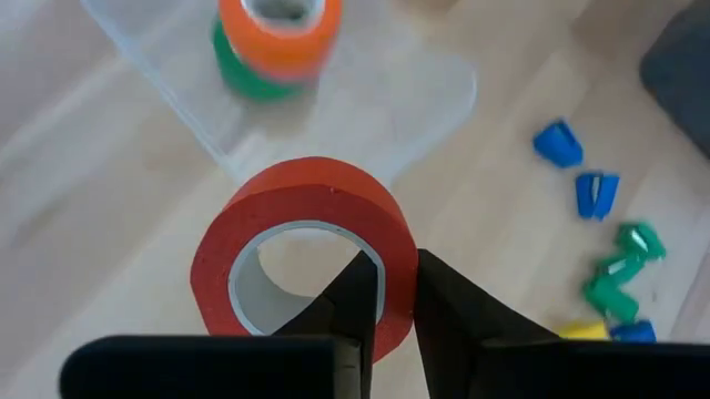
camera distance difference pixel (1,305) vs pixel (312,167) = 0.097 meters
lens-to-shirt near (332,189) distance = no shirt in view
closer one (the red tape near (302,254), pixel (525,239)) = the red tape near (302,254)
